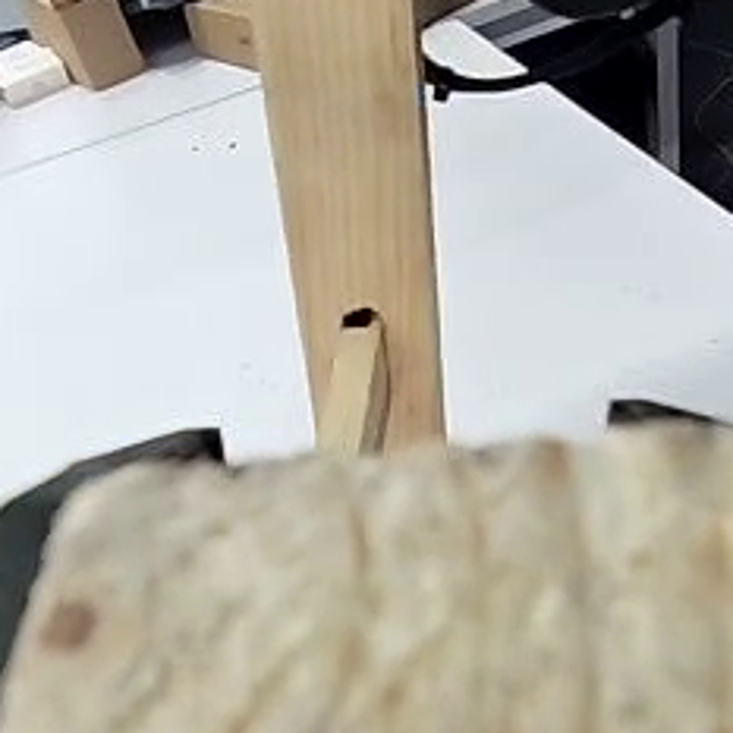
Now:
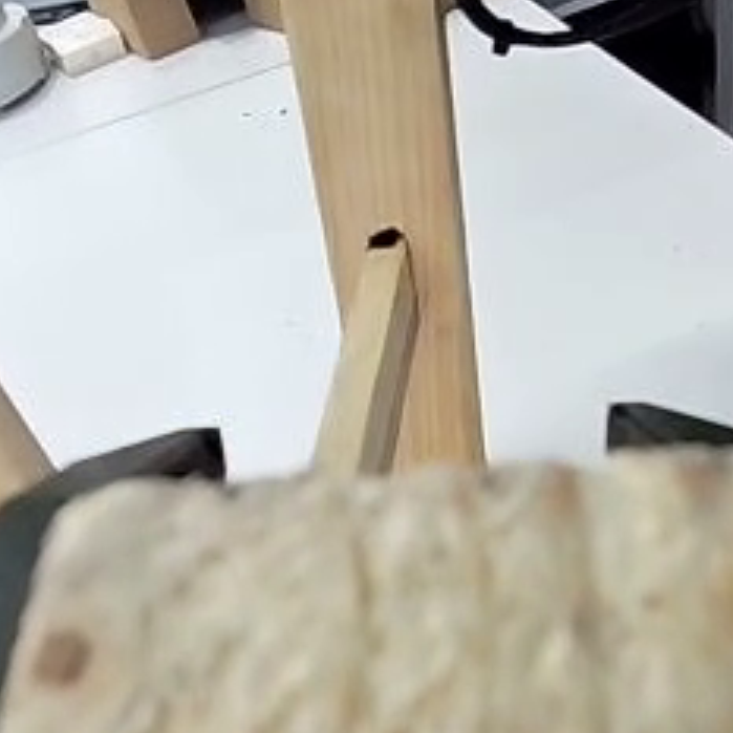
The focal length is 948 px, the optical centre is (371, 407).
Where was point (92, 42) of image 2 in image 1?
[34, 73]
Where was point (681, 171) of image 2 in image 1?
[628, 209]
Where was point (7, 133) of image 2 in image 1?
out of view
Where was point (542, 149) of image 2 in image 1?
[492, 186]
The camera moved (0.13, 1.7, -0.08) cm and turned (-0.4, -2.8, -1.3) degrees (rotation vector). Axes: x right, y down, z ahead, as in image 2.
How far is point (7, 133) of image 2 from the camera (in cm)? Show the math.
Same point in image 1: out of view, so can't triangulate
Depth by eye: about 72.4 cm
